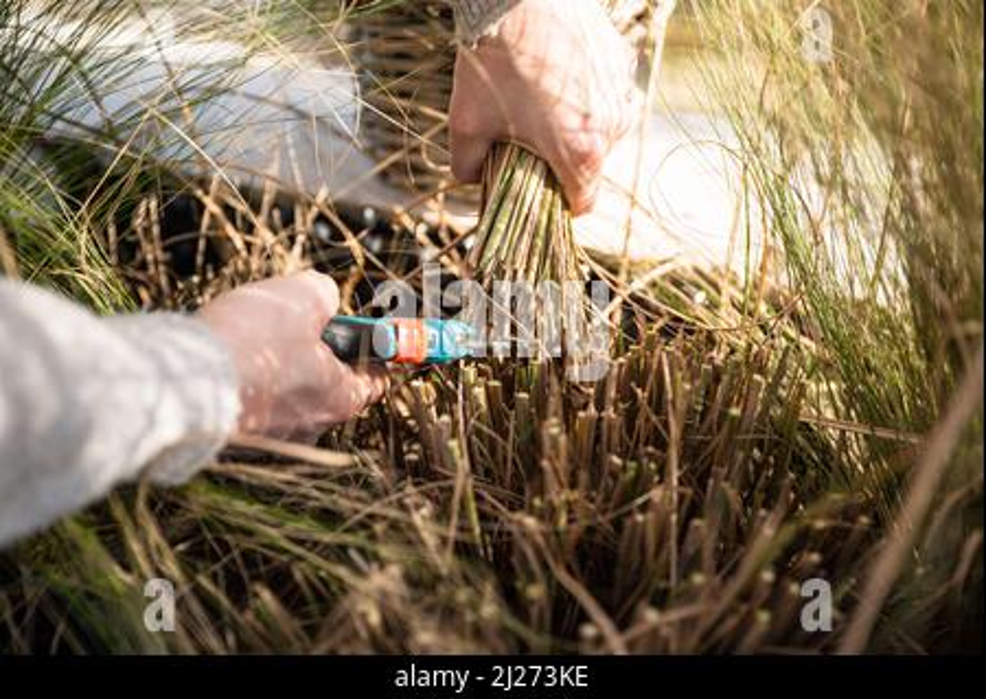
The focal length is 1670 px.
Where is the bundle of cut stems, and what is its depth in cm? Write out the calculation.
Pixel: (524, 222)
Endpoints: (507, 145), (537, 279)
Apparent size = √((537 − 507)² + (279 − 145)²) = 137 px
True size ≈ 10.0 cm
Distance = focal length × true size ÷ apparent size = 1670 × 10.0 ÷ 137 = 121.9 cm
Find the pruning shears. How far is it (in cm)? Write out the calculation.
Pixel: (399, 340)
Endpoints: (323, 338), (474, 342)
Apparent size = √((474 − 323)² + (342 − 338)²) = 151 px
True size ≈ 10.5 cm
Distance = focal length × true size ÷ apparent size = 1670 × 10.5 ÷ 151 = 116.1 cm
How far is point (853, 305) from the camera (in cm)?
111.4
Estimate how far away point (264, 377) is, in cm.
101.7
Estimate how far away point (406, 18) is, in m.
1.481
